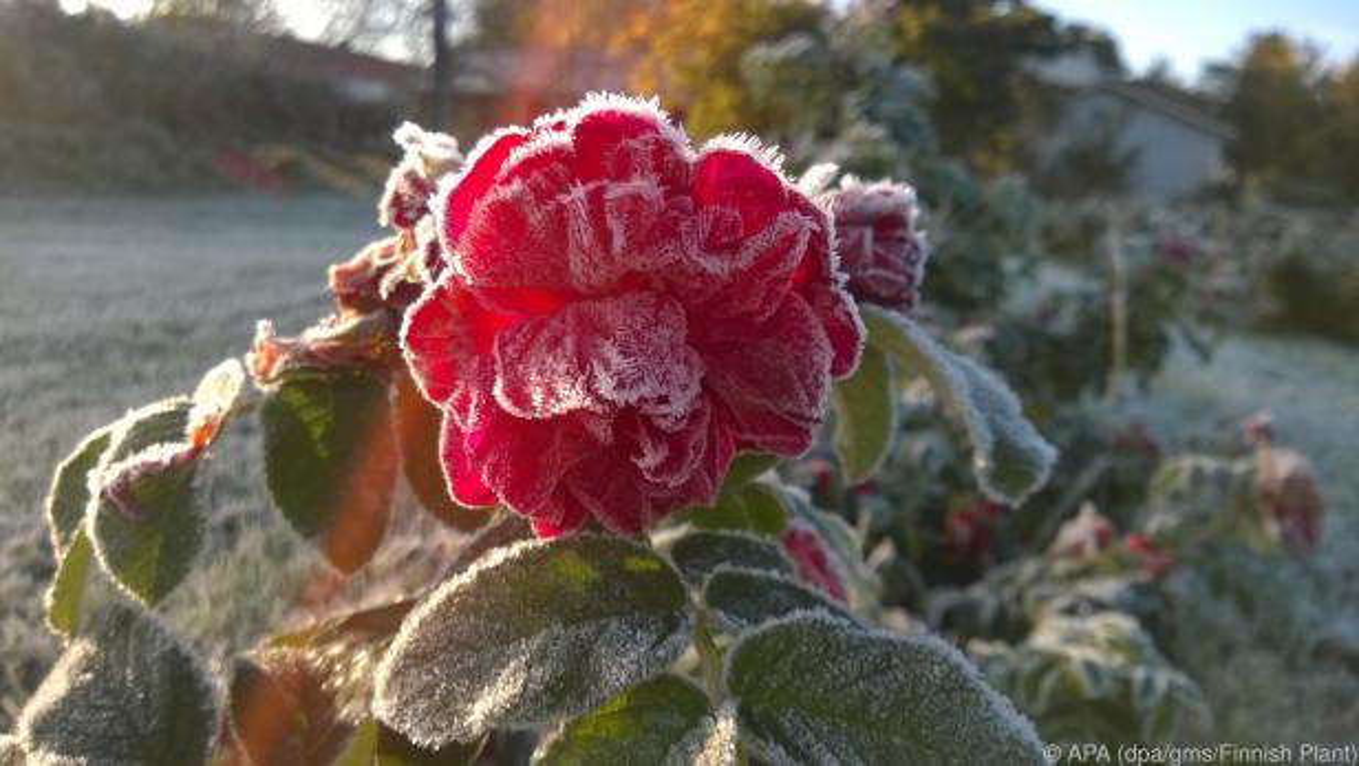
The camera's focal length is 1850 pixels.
[request] Looking at the picture, what's the actual width of the green leaf at x=532, y=639?
A: 7 millimetres
B: 13 millimetres
C: 26 millimetres
[reply] C
[request] What's the real length of the green leaf at x=532, y=639, longest dimension?
A: 102 millimetres
B: 48 millimetres
C: 23 millimetres
[reply] B
[request] Depth of the green leaf at x=532, y=639 from the viewer?
A: 172 millimetres
B: 270 millimetres
C: 110 millimetres
[reply] B
